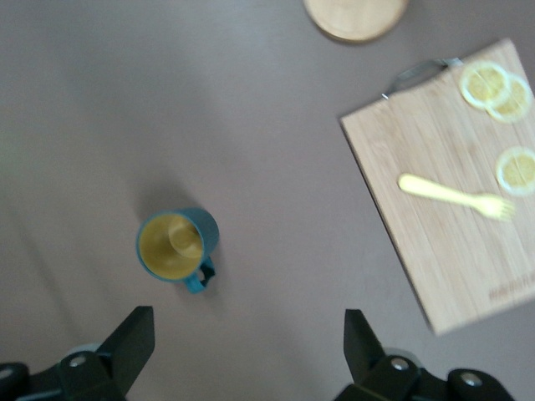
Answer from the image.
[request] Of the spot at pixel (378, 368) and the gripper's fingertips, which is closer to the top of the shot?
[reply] The gripper's fingertips are nearer the top of the shot than the spot at pixel (378, 368).
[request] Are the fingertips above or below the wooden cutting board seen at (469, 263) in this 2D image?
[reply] The fingertips appear below the wooden cutting board seen at (469, 263) in the 2D image.
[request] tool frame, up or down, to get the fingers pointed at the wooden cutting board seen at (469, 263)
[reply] Shift down.
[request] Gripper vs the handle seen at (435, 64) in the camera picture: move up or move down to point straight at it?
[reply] Needs to go up.
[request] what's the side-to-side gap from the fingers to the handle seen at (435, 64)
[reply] Maybe 23cm to the right.
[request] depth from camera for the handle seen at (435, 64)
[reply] Somewhere near 44cm.
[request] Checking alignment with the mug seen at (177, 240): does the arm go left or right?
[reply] Hmm, left.
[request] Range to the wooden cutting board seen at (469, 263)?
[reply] Around 44cm.
